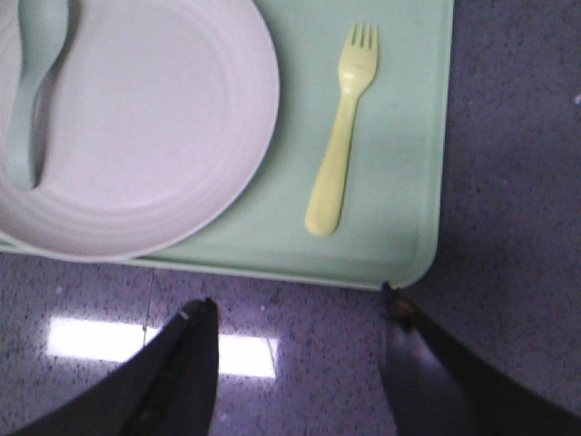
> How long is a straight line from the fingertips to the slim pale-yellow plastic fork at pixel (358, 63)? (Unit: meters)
Around 0.241 meters, I'd say.
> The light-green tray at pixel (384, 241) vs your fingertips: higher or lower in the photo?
The light-green tray at pixel (384, 241) is higher in the photo.
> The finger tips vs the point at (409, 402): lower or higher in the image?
In the image, the finger tips appear higher than the point at (409, 402).
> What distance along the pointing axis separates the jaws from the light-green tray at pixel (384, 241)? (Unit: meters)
Around 0.177 meters to go.
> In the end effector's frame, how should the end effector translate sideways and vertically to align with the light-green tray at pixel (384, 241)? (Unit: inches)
Go 2.4 inches right and 2.2 inches down.
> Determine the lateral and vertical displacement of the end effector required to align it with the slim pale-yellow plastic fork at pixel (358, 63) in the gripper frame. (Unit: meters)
Move 0.044 meters right and 0.055 meters up.
